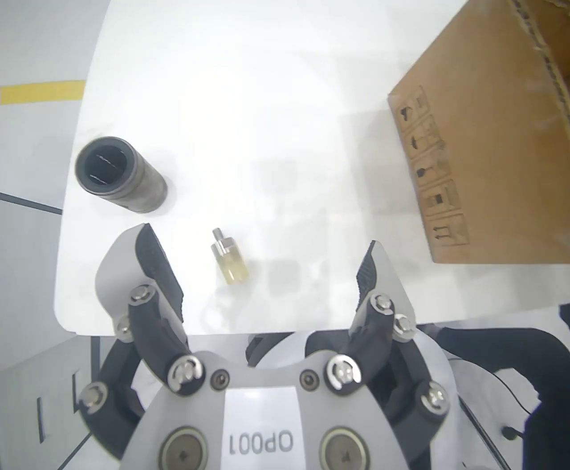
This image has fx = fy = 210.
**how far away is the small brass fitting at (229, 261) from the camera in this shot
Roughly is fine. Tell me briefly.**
Its depth is about 0.22 m.

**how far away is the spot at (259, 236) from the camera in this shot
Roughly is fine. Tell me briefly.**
Its depth is about 0.24 m.

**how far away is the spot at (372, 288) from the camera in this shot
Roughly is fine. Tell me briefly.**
Its depth is about 0.09 m.

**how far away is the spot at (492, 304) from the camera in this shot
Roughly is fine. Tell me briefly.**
Its depth is about 0.26 m.

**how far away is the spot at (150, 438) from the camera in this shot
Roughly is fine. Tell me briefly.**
Its depth is about 0.05 m.

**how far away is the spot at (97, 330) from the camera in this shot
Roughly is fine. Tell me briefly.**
Its depth is about 0.21 m.

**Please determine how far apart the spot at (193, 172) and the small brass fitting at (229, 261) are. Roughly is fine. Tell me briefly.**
Straight line: 0.11 m.

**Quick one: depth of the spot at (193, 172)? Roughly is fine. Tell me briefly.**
About 0.24 m.

